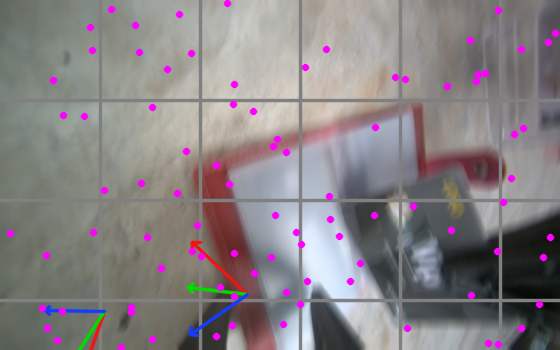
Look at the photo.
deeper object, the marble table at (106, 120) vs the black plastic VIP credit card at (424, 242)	black plastic VIP credit card
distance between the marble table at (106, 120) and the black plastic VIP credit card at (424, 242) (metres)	0.148
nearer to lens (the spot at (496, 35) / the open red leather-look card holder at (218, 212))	open red leather-look card holder at (218, 212)
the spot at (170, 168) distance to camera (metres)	0.082
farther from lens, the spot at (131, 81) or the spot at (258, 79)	spot at (258, 79)
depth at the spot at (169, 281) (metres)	0.085
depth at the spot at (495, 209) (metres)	0.225
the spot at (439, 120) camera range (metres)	0.163
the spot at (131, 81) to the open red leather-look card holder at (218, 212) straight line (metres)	0.059
